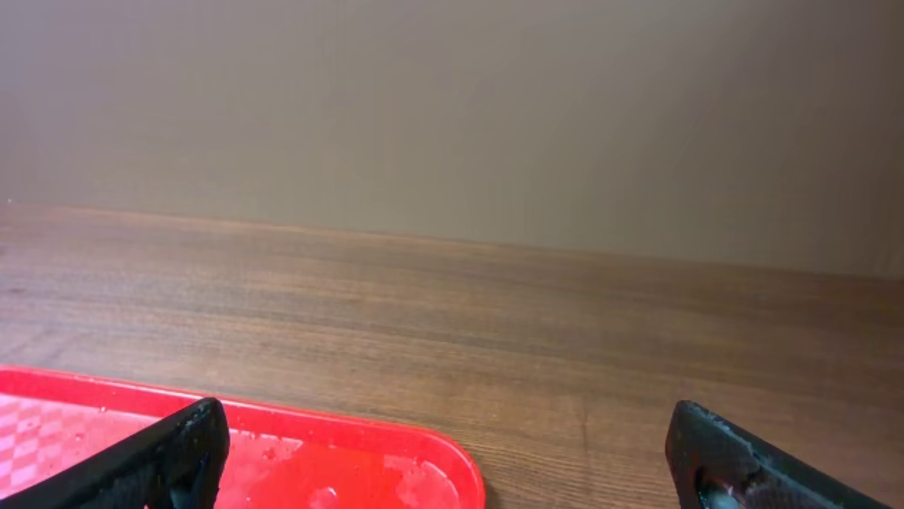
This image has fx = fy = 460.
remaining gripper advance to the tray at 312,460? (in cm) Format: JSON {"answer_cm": 14.2}
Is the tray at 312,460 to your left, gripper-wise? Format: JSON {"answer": true}
